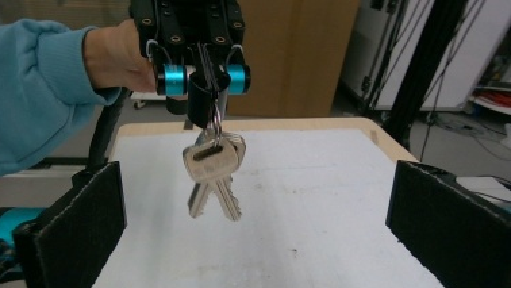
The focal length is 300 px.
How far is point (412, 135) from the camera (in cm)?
203.3
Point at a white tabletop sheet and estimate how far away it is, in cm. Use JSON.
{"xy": [308, 264], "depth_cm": 34.7}
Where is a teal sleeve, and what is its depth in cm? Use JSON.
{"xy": [18, 99], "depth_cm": 27.4}
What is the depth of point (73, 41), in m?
0.266
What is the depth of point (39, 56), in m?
0.268
